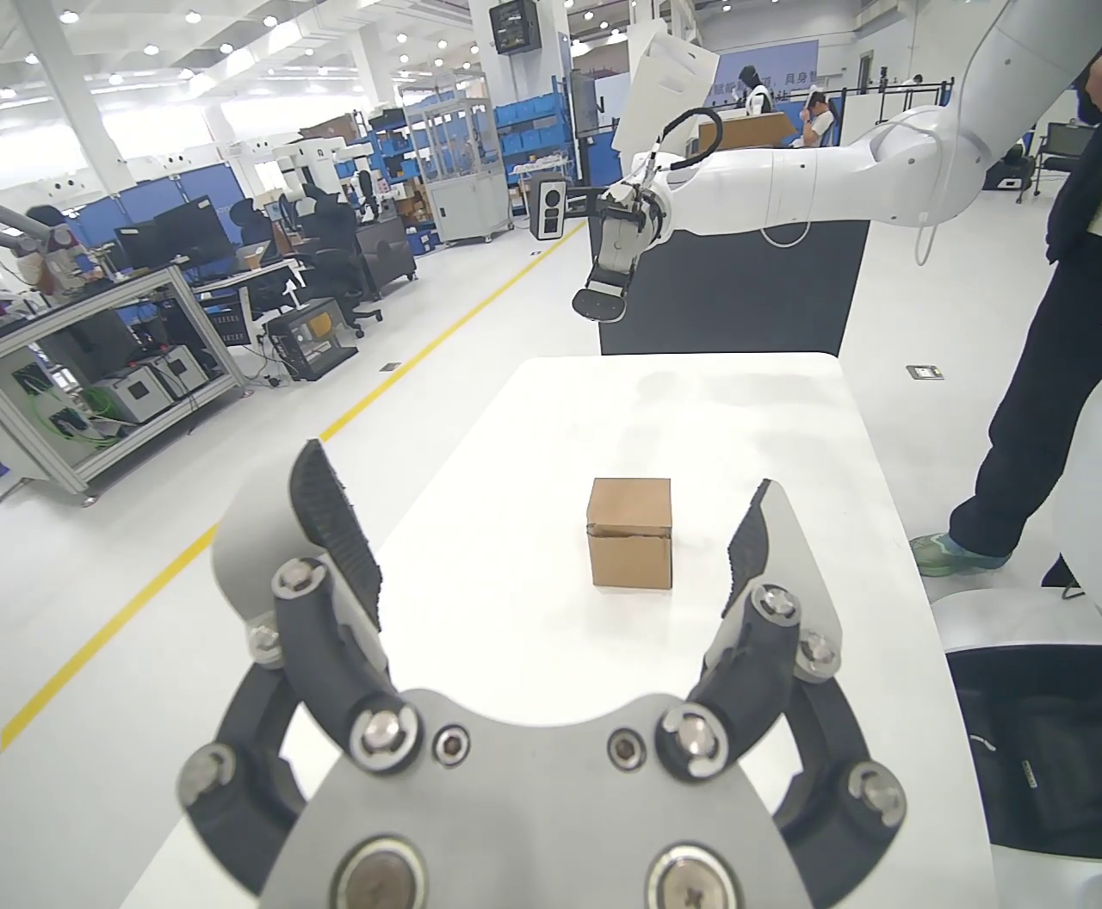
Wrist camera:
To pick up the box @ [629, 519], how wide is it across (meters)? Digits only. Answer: 0.08
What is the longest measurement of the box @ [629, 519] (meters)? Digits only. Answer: 0.11
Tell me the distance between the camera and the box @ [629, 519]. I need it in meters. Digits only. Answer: 0.38
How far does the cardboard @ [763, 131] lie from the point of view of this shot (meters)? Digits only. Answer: 1.01
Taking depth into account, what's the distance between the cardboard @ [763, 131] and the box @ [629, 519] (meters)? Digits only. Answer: 1.21
